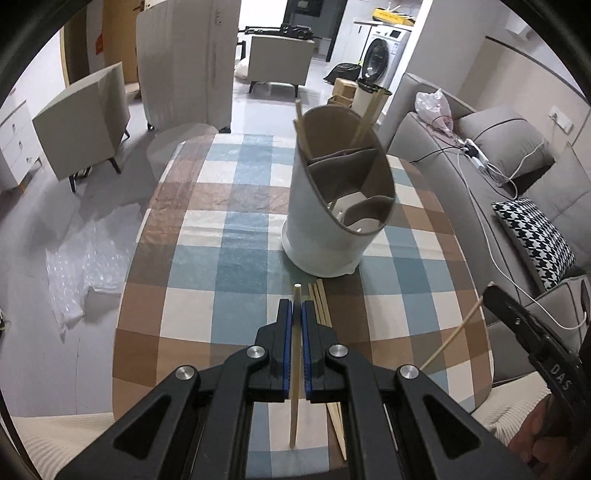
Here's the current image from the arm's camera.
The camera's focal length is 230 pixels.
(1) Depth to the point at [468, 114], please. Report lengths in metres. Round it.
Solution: roughly 0.78 metres
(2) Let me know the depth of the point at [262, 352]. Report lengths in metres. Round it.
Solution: roughly 0.08 metres
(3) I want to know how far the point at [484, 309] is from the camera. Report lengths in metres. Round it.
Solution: roughly 0.47 metres
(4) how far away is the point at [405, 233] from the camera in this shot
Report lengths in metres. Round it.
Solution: roughly 0.37 metres
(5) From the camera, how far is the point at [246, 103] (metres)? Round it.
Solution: roughly 1.25 metres
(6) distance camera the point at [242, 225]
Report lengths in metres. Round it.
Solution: roughly 0.32 metres
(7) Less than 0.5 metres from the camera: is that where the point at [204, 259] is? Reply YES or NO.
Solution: YES
